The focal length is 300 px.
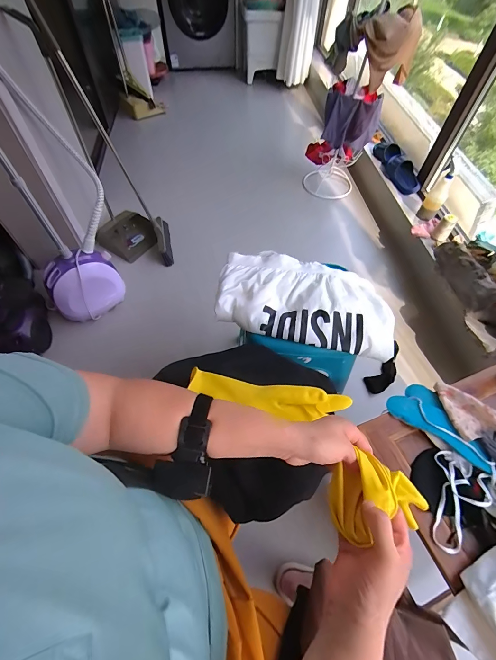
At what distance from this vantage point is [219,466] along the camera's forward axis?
0.459m

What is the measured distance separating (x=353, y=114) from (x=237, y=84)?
1.334 m

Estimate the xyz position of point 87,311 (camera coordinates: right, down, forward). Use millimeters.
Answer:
(-650, -76, 1224)

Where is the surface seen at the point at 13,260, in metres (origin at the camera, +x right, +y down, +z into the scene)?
(-1.060, -0.317, 1.369)

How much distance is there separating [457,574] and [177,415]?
581 mm

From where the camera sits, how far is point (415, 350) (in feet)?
3.943

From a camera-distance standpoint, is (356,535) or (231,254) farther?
(231,254)

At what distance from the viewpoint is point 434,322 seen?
3.910 ft

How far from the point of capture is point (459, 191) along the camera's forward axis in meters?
1.270

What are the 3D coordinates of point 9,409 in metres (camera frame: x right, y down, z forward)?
(-0.176, 0.059, 0.224)

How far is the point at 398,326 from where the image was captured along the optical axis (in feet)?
4.115

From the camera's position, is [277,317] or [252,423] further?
[277,317]

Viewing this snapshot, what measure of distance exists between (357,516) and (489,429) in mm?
471

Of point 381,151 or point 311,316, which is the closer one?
point 311,316

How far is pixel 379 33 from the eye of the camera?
110.0 cm

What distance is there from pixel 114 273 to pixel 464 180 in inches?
58.44

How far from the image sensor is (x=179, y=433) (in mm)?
361

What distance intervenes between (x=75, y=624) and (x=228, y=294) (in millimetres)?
636

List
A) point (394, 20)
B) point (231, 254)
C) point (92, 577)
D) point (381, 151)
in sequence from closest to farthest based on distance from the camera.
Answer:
point (92, 577), point (231, 254), point (394, 20), point (381, 151)

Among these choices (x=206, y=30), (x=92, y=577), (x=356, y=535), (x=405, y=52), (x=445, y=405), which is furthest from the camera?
(x=206, y=30)

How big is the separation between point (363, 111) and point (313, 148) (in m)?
0.293

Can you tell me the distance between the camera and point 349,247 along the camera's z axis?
5.017 feet

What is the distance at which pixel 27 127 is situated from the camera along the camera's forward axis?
1.251 m
